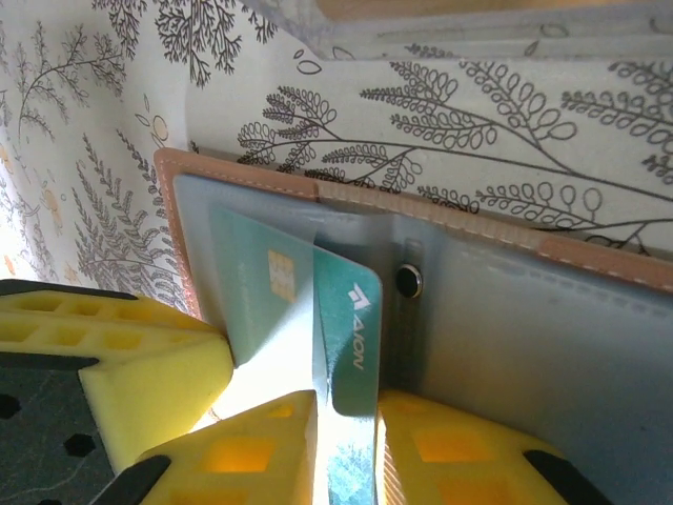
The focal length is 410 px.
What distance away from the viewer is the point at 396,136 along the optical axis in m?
0.07

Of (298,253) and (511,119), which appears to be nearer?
(511,119)

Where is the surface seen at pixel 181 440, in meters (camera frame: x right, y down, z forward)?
(-0.027, 0.032, 0.068)

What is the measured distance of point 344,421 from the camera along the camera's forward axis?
100mm

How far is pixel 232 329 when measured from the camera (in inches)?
4.73

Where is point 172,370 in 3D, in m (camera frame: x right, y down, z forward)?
(-0.042, 0.030, 0.104)

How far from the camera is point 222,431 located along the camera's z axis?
0.07m

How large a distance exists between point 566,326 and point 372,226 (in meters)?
0.04

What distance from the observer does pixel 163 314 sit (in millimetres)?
124

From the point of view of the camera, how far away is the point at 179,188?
111mm

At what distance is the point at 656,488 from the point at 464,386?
0.101 ft

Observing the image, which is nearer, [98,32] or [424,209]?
[424,209]

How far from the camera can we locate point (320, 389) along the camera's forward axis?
0.10 metres

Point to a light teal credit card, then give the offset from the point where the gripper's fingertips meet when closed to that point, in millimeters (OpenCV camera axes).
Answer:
(258, 295), offset (-22, -25, 11)

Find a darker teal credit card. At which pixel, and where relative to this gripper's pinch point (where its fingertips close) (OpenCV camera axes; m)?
[352, 316], offset (0.001, -0.023, -0.010)

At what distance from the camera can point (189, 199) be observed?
110 millimetres

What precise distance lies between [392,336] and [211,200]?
0.185 ft

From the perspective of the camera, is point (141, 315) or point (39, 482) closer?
point (39, 482)

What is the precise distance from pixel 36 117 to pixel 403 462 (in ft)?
0.68
